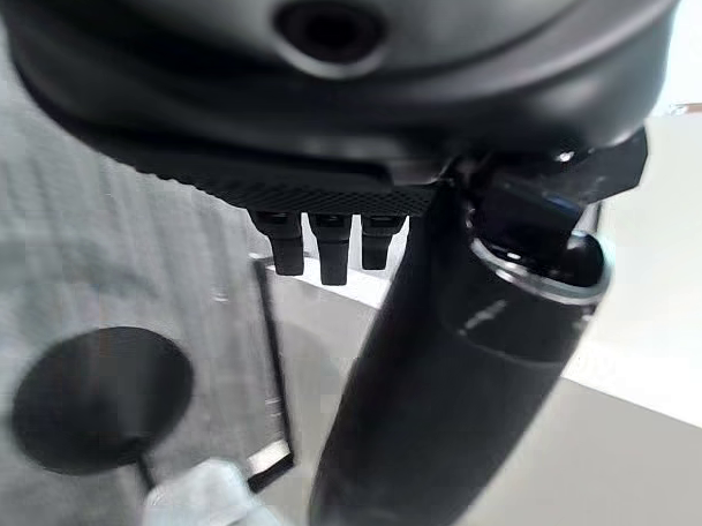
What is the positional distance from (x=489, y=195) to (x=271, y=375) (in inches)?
34.88

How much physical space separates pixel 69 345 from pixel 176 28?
718 mm

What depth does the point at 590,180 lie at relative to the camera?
2.33 inches

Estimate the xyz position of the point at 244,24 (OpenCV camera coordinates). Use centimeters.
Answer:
(-1.4, -3.2, 4.9)

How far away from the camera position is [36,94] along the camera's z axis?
70 millimetres

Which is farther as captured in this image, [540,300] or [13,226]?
[13,226]

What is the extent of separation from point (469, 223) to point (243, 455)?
3.206ft

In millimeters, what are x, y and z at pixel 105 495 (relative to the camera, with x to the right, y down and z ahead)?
(-473, 449, 682)

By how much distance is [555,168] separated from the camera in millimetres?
60

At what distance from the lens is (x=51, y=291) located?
0.58 metres

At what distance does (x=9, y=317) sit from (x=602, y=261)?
2.468 feet

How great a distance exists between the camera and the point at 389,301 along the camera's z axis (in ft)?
0.28

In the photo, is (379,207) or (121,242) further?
(121,242)

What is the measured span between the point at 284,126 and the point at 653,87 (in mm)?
53

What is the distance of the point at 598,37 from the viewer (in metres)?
0.04

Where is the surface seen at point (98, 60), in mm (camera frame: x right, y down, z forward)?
(-39, -31, 58)

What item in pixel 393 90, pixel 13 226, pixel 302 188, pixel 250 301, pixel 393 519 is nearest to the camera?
pixel 393 90

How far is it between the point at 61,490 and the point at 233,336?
38.7 centimetres

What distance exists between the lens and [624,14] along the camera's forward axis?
3.8 centimetres

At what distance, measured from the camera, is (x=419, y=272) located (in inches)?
2.91

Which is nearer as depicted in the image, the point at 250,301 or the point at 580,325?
the point at 580,325

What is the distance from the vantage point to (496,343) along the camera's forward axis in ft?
0.21

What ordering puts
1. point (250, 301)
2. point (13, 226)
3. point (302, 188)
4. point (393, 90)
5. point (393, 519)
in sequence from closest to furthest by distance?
point (393, 90), point (302, 188), point (393, 519), point (13, 226), point (250, 301)
